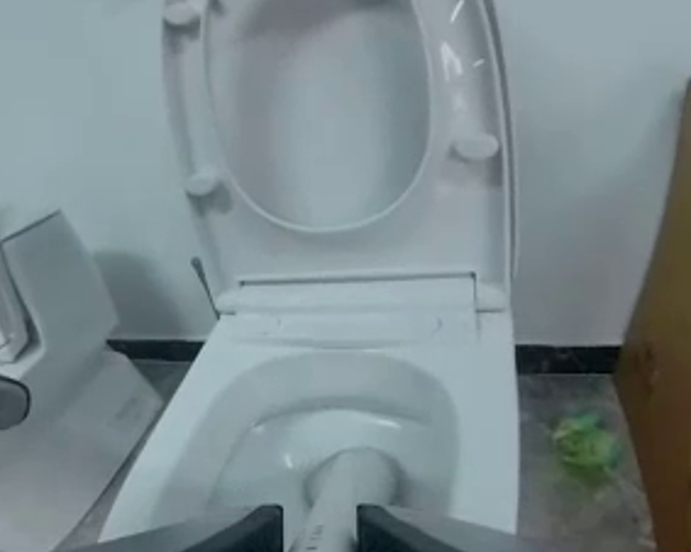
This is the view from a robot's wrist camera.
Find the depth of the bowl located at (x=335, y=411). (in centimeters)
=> About 47.0 cm
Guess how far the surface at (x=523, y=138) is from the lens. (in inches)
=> About 22.9 in
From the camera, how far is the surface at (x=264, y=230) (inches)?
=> About 17.3 in
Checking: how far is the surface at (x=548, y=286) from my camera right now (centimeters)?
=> About 71.1 cm
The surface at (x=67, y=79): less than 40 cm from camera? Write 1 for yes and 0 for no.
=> 0
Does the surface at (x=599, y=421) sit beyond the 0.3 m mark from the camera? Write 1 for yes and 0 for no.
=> 1
